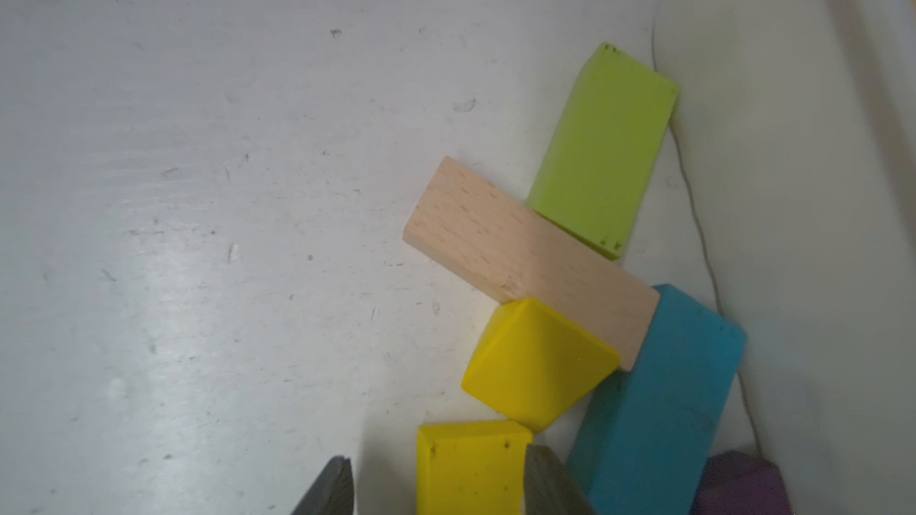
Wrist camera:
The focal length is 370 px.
Should the hand be moved left or right to match up with the small yellow block at x=539, y=362? -> right
Vertical offset of the small yellow block at x=539, y=362 w.r.t. gripper axis, end-effector frame. Measure in millimeters. Just the number. Count up as positive. -> +20
How far should I advance the hand so its fingertips are level with the small yellow block at x=539, y=362? Measure in millimeters. Just the number. -> 15
